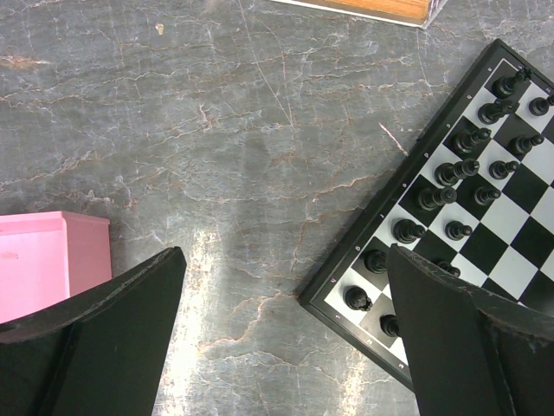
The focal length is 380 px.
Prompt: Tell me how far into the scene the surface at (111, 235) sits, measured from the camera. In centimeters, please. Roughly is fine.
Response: 30 cm

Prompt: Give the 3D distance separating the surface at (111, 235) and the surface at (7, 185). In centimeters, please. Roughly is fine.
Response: 9 cm

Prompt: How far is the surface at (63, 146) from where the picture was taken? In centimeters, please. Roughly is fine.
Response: 30 cm

